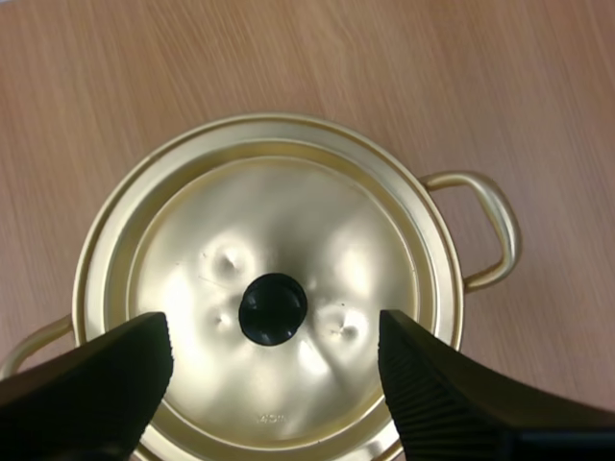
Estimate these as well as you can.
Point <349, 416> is 6.5 centimeters above the table.
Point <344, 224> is 6.4 centimeters above the table.
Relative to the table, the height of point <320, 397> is 6.6 centimeters.
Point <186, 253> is 6.3 centimeters above the table.
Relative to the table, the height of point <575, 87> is 0.0 centimeters.
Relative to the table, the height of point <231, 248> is 6.4 centimeters.
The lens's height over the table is 24.0 centimeters.
